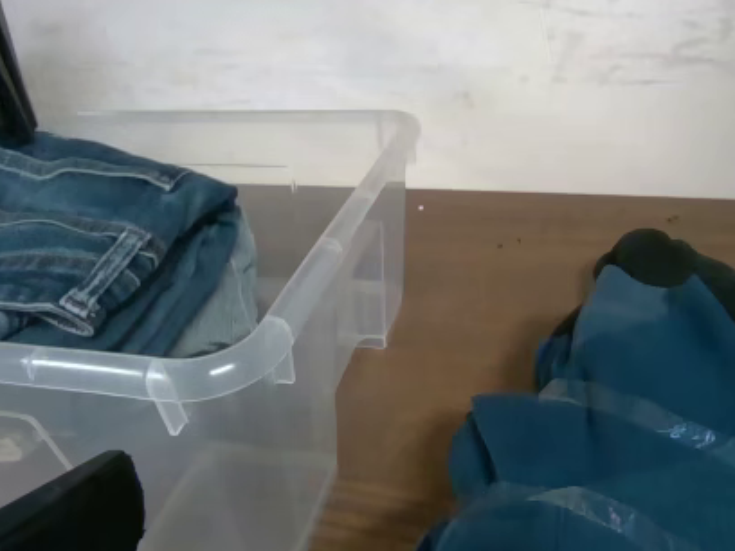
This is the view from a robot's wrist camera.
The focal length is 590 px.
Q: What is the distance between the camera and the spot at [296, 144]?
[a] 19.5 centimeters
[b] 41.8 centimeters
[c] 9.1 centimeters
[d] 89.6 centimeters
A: b
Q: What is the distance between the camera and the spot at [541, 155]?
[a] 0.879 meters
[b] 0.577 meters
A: b
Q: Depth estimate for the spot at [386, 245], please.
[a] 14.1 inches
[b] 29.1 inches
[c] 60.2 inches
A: a
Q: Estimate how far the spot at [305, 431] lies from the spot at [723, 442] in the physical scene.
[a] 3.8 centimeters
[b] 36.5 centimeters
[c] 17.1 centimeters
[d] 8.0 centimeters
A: c
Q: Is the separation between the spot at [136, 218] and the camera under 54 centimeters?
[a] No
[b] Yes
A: b
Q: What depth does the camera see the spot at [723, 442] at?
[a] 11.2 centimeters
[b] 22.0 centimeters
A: b
